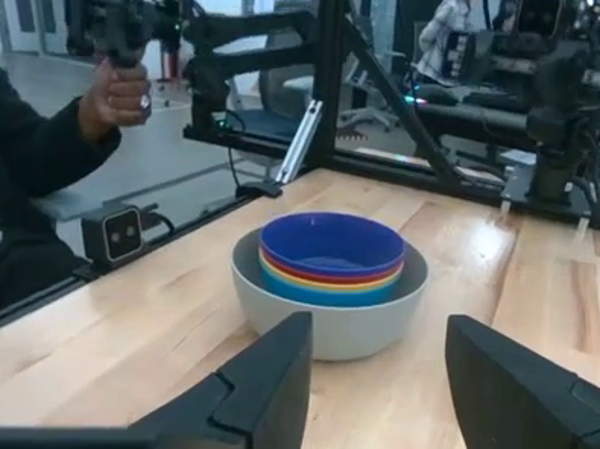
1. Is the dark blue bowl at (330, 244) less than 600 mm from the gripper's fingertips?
yes
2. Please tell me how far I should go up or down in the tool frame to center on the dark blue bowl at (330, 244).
down 96 mm
